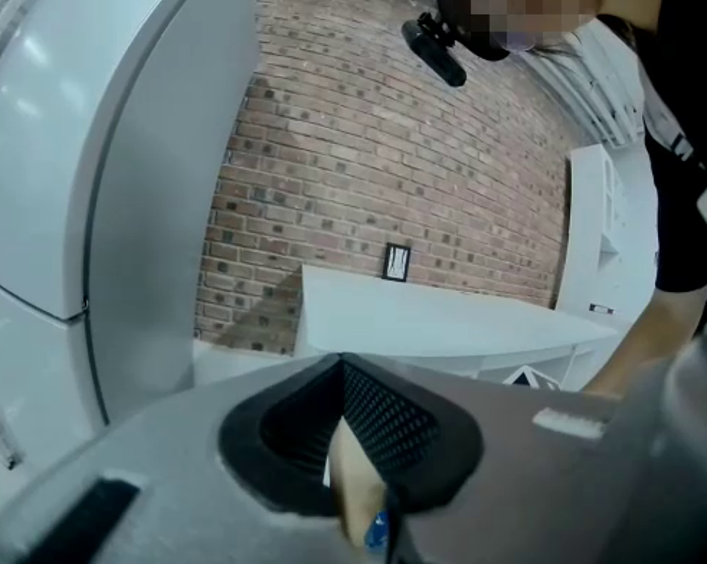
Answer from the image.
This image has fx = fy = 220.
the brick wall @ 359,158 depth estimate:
30.2 in
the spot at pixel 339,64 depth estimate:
25.3 in
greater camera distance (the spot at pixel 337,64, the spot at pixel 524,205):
the spot at pixel 524,205
